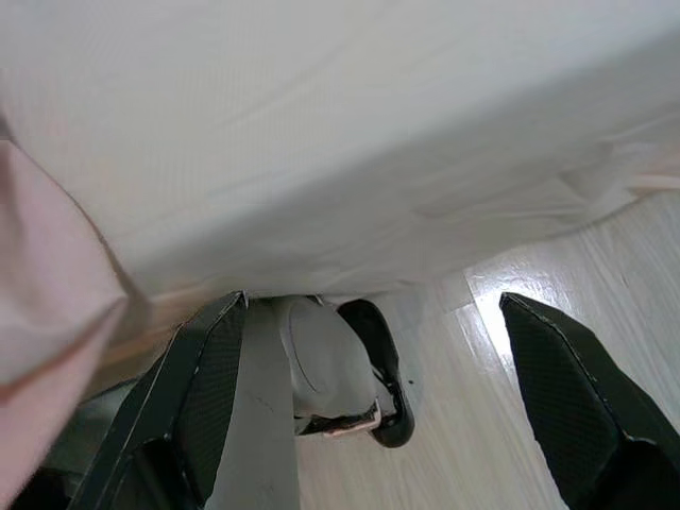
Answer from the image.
**Would point 468,179 be farther from the viewpoint than the pale wooden floor at 485,425? True or false?**
False.

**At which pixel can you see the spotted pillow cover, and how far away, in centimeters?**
Not in the image.

